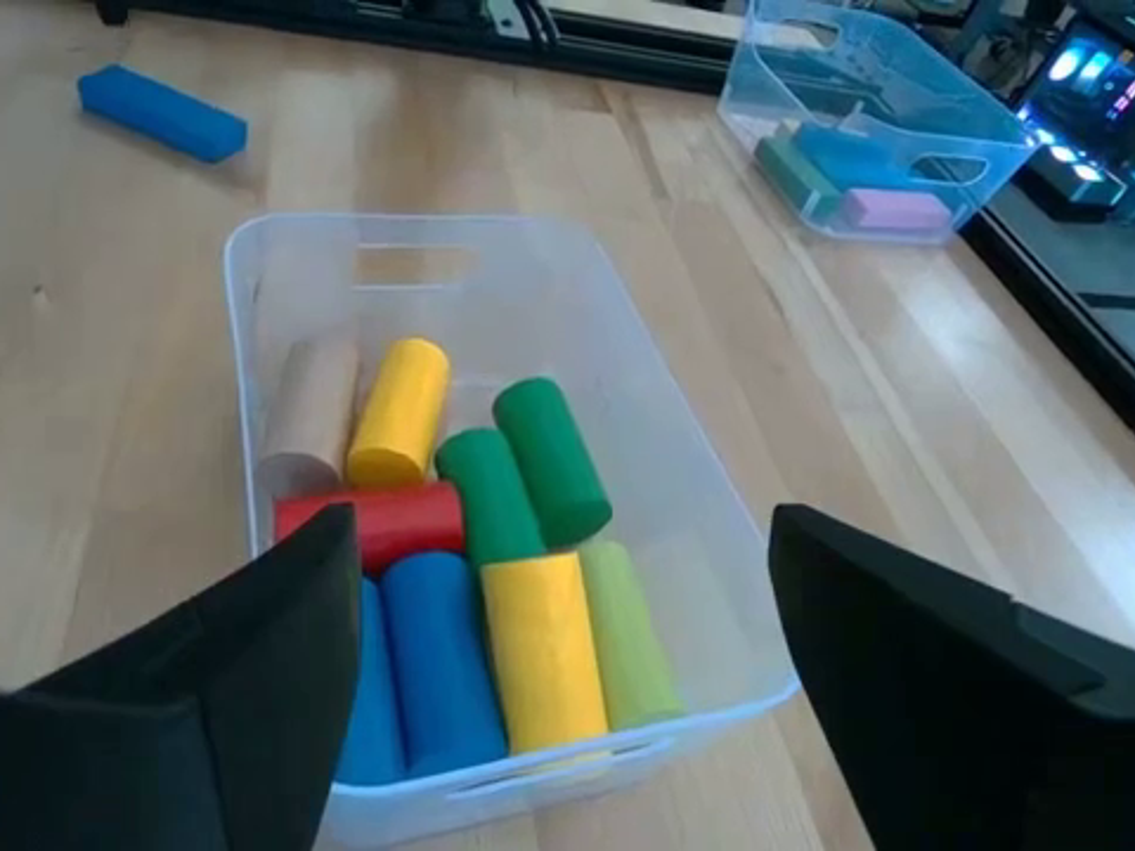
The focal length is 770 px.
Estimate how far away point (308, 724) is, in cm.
8.2
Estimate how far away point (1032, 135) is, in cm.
49.7
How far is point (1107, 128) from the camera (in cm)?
266.1
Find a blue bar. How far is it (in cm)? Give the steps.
Pixel: (161, 109)
Opposite edges: (81, 78), (242, 148)
Apparent span = √((242 - 81)² + (148 - 78)²) = 176 px
Real span ≈ 10.0 cm
Depth = focal length · real span / apparent span = 770 · 10.0 / 176 = 43.8 cm
